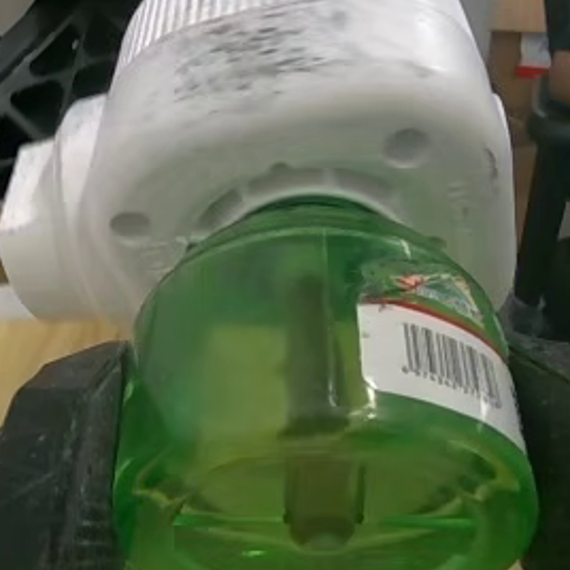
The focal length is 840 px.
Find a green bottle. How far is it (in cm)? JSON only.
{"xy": [317, 411], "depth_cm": 6.8}
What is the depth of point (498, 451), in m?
0.072
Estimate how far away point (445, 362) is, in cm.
7.5
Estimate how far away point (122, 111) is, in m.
0.099
